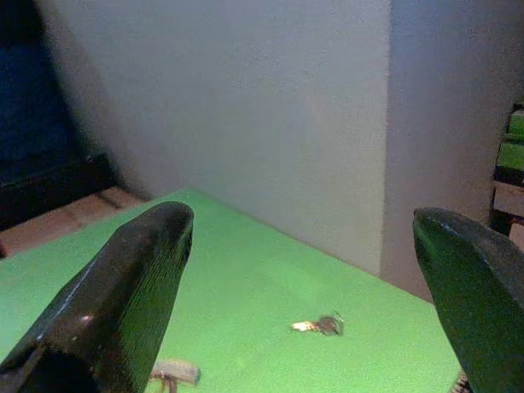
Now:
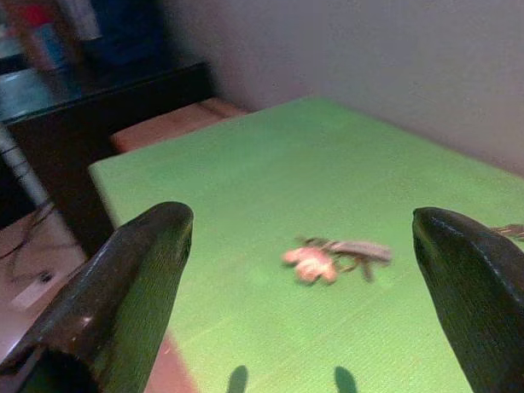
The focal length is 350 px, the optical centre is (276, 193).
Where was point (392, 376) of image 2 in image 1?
out of view
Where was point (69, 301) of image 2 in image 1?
on the gripper
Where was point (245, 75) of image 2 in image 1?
[139, 166]
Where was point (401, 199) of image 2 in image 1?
[234, 303]
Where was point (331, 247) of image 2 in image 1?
hidden
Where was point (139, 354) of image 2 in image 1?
on the gripper
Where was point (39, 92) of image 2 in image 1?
out of view
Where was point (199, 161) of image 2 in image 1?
[51, 272]
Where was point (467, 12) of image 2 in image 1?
[283, 125]
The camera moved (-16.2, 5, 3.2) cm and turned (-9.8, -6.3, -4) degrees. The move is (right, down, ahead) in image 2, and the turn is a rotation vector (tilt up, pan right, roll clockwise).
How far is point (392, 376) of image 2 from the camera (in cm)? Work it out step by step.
In image 1: out of view, so can't triangulate
Depth by eye ~ 25.9 cm
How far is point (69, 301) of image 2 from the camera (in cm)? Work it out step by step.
In image 1: it moves with the camera, so can't triangulate
Depth by eye ~ 6.0 cm
